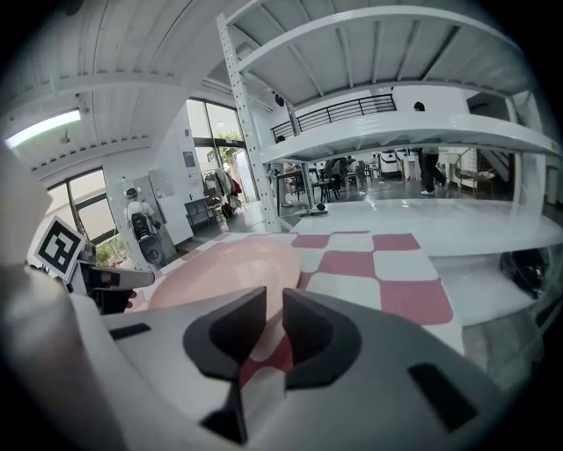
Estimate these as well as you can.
The surface at x=324, y=198 or the surface at x=368, y=134: which one is nearer the camera?
A: the surface at x=368, y=134 B: the surface at x=324, y=198
A
The surface at x=161, y=138 or the surface at x=172, y=166: which one is nearer the camera?
A: the surface at x=161, y=138 B: the surface at x=172, y=166
A
The surface at x=174, y=249 or the surface at x=208, y=229: which one is nearer the camera?
A: the surface at x=174, y=249 B: the surface at x=208, y=229
A
How far from the camera would you say the surface at x=174, y=256 is?
A: 2.33 m B: 3.86 m
A
I need the actual distance from the surface at x=174, y=249 to the surface at x=174, y=256, not the on-screen one.
A: 0.21 m B: 0.11 m
A
How far off is the surface at x=208, y=229 from the surface at x=324, y=198?
A: 2.76 m B: 8.27 m C: 1.60 m D: 4.78 m
A
